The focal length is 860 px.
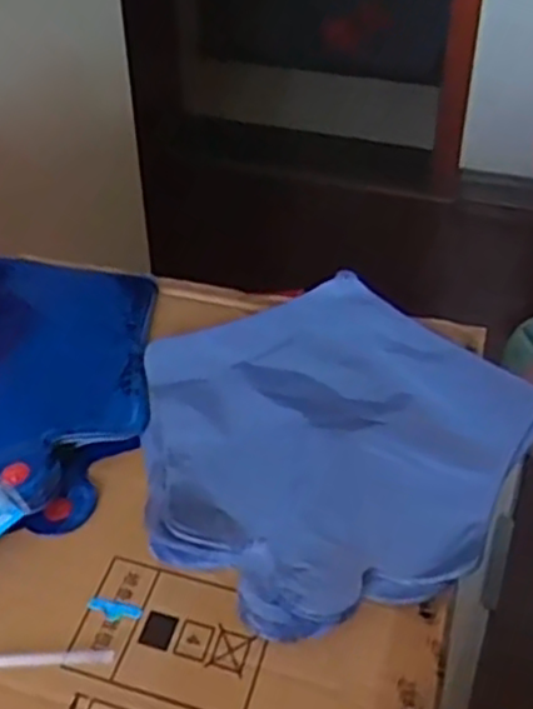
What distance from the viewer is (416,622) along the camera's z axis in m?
0.442

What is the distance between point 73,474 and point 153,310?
0.180 metres

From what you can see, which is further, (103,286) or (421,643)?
(103,286)

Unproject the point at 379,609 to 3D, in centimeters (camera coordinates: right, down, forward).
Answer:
(5.6, 12.7, 44.3)

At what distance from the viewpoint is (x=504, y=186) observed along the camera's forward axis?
2665 millimetres

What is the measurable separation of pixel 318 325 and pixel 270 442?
0.393 ft

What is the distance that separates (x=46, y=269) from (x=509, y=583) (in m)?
0.556

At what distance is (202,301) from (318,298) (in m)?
0.087

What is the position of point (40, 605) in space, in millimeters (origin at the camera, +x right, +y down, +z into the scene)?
(-115, 127, 439)

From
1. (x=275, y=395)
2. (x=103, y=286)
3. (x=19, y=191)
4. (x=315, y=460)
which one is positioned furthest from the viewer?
(x=19, y=191)

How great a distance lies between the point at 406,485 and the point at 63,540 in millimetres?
193

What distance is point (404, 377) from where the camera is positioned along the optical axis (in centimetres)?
57.2

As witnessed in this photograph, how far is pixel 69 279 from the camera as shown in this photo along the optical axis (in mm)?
663

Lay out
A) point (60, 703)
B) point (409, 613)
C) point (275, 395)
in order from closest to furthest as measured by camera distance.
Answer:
point (60, 703), point (409, 613), point (275, 395)

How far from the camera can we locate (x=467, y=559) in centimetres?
46.1

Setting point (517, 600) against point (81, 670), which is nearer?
point (81, 670)

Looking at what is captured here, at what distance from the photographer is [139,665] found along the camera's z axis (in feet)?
1.366

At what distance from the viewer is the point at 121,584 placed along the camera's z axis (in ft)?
1.473

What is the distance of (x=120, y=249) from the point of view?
157.0cm

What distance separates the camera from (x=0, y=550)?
46.4cm

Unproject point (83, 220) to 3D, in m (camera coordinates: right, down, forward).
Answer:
(-0.325, -0.237, 1.502)

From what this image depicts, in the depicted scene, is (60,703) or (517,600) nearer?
(60,703)

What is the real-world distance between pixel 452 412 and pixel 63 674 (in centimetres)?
27.8
